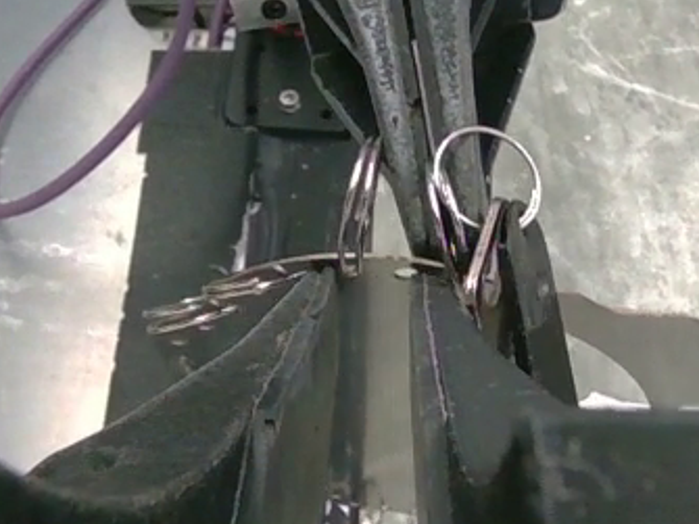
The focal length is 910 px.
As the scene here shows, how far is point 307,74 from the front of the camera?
1.630 feet

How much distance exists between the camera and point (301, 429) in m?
0.105

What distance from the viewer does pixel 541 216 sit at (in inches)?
18.90

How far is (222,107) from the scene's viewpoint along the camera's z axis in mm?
498

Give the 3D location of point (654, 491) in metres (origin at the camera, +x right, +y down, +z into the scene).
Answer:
(0.011, 0.008, 0.032)

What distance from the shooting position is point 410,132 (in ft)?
0.487

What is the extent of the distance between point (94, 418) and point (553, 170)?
266mm

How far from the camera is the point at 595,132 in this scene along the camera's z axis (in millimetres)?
498

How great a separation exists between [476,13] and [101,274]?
0.336m

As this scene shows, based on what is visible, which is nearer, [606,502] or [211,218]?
[606,502]

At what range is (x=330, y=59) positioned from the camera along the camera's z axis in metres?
0.197

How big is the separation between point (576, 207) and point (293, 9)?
305mm

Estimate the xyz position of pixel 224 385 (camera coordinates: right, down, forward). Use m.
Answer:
(-0.013, 0.013, 0.097)

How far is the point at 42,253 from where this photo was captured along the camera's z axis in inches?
18.45

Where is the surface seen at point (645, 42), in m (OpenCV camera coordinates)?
(0.177, -0.130, 0.520)

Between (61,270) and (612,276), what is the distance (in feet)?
0.922

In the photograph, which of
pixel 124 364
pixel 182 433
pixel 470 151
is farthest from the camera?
pixel 124 364

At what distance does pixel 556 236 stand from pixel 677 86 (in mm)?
124

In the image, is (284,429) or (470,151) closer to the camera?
(284,429)

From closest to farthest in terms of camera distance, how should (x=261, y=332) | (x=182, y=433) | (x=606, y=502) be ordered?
(x=606, y=502) → (x=182, y=433) → (x=261, y=332)

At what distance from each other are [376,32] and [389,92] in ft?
0.034

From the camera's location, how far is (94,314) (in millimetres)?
457
